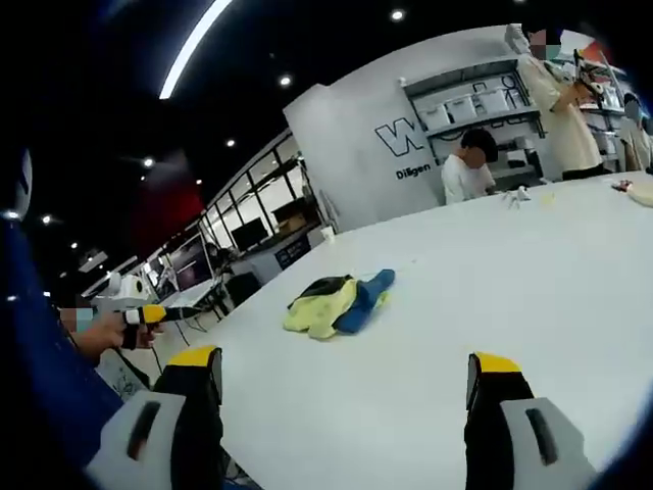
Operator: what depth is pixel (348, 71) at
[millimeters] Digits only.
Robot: 2205
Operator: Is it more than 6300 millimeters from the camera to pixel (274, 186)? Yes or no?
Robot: No
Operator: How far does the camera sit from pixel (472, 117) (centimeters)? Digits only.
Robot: 141.7
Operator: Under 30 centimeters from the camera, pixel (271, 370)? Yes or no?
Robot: No
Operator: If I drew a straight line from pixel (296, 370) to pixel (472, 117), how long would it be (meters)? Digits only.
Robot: 2.265
